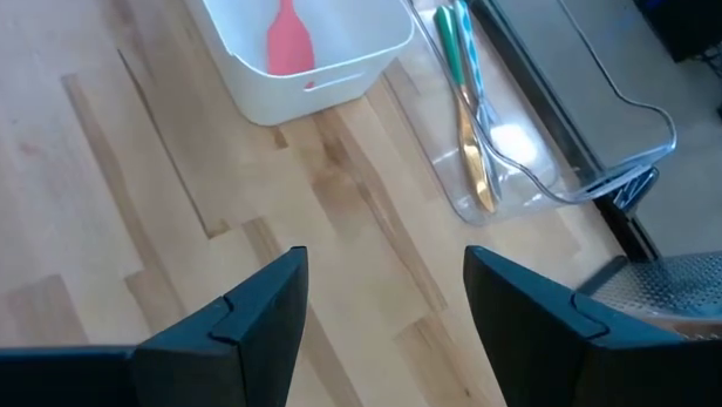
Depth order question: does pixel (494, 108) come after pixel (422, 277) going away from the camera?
yes
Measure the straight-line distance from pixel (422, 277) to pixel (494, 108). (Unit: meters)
0.201 meters
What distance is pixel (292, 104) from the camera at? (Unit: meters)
0.290 meters
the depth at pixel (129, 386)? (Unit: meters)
0.035 meters
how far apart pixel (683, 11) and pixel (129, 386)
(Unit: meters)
2.845 meters
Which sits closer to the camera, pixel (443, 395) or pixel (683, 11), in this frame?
pixel (443, 395)
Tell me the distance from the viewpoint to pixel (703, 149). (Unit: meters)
1.953 meters
